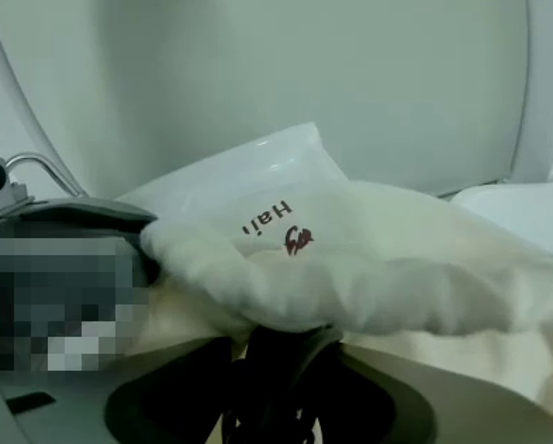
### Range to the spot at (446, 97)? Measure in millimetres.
460 millimetres

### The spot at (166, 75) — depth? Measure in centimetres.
42.2 centimetres

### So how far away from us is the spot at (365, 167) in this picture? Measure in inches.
23.3 inches

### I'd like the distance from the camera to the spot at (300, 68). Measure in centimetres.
43.5 centimetres

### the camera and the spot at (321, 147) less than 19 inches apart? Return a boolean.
true

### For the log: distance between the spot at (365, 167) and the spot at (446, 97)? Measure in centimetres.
31.7 centimetres

